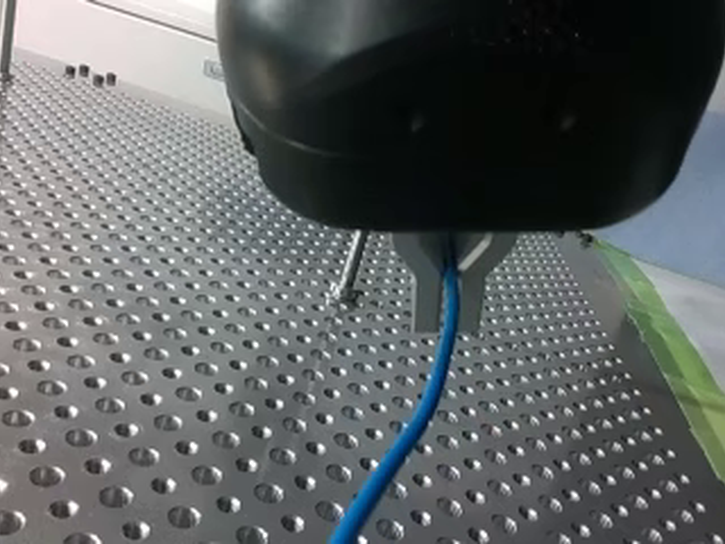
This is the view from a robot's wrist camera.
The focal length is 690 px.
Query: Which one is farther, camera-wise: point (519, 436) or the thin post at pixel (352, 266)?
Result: the thin post at pixel (352, 266)
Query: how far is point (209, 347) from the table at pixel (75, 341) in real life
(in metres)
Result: 0.050 m
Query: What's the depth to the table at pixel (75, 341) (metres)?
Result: 0.266 m
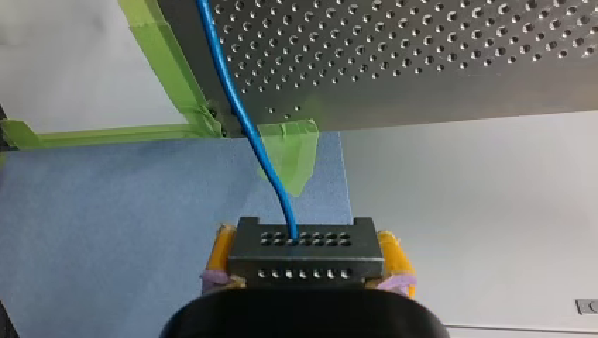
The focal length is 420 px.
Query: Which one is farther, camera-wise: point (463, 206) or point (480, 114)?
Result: point (463, 206)
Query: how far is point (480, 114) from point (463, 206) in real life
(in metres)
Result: 0.276 m
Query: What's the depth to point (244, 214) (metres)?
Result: 0.696 m
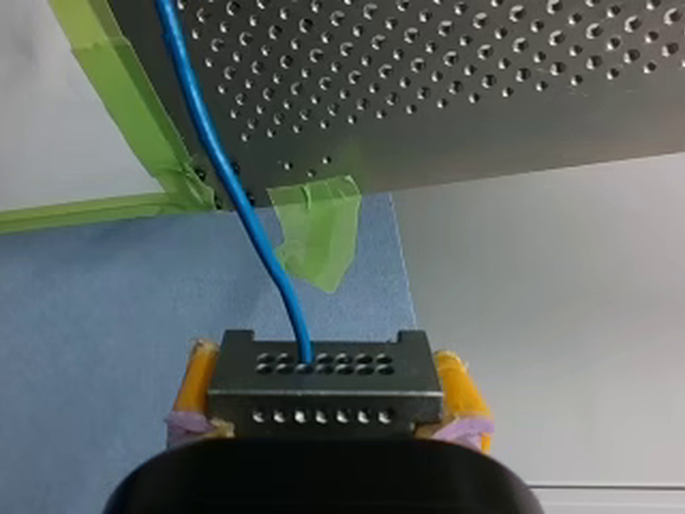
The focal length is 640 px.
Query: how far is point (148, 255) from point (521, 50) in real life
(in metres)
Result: 0.428 m
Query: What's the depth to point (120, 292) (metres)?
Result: 0.680 m
